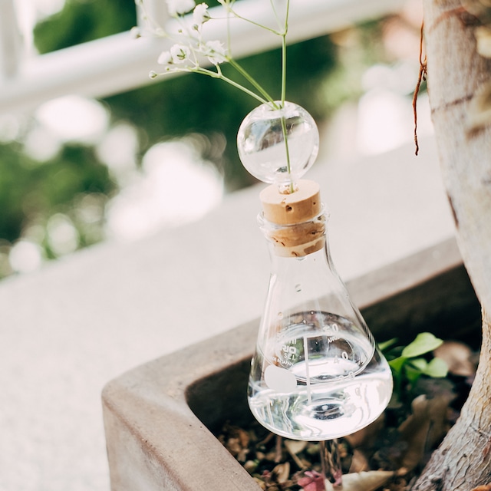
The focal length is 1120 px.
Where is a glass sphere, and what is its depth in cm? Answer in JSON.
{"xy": [274, 146], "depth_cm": 41.1}
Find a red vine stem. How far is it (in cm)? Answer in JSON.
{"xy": [417, 88], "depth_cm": 39.5}
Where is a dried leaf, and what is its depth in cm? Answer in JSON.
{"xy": [423, 427], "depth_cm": 47.0}
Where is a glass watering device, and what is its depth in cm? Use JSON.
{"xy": [305, 302], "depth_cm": 44.3}
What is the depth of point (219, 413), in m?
0.473
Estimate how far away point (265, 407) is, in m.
0.441
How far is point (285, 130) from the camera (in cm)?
40.6
